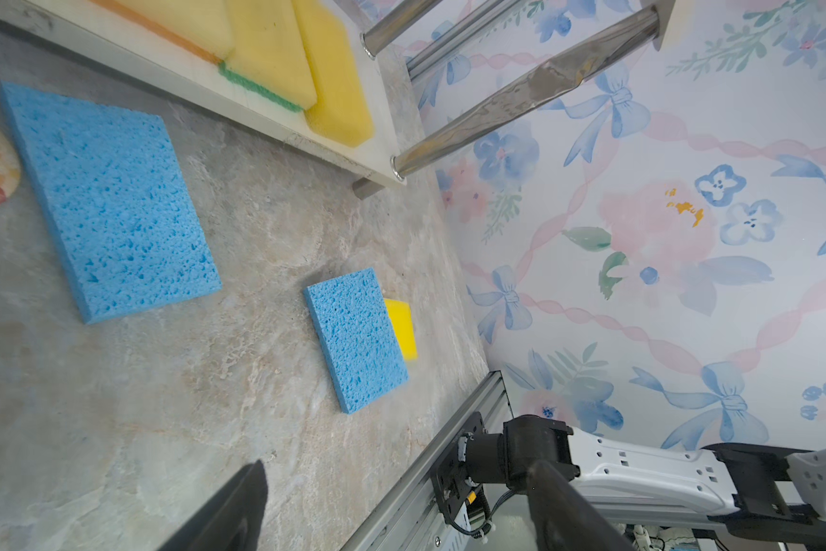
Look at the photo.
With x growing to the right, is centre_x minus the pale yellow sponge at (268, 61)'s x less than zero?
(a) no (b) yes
a
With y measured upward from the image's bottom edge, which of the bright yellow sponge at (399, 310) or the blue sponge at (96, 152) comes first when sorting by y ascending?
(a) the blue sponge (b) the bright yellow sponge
b
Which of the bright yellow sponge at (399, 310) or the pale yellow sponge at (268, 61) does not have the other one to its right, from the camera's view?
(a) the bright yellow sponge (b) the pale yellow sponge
a
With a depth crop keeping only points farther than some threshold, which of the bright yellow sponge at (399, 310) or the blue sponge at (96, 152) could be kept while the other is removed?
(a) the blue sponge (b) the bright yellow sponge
b
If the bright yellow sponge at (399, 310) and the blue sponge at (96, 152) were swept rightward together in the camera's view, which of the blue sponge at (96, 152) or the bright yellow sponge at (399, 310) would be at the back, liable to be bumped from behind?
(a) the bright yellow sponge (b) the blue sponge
b
